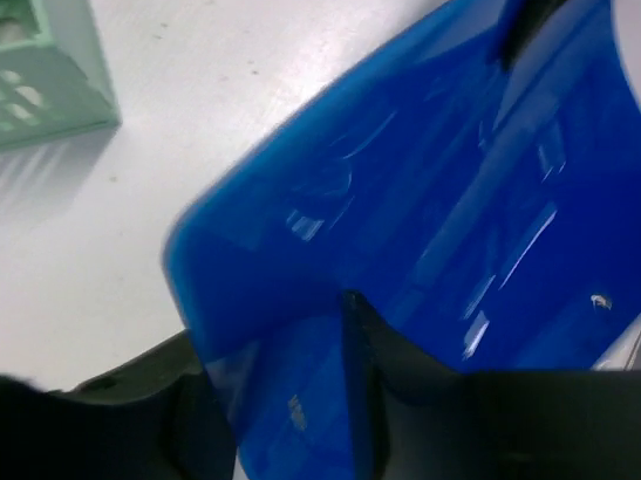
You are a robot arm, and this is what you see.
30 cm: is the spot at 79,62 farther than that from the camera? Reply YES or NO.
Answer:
NO
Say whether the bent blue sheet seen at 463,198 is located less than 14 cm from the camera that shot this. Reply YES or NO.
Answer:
NO
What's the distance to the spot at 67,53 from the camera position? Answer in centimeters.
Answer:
approx. 17.8 cm
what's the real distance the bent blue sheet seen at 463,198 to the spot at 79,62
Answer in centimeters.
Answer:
approx. 20.3 cm
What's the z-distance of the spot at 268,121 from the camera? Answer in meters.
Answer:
approx. 0.265 m
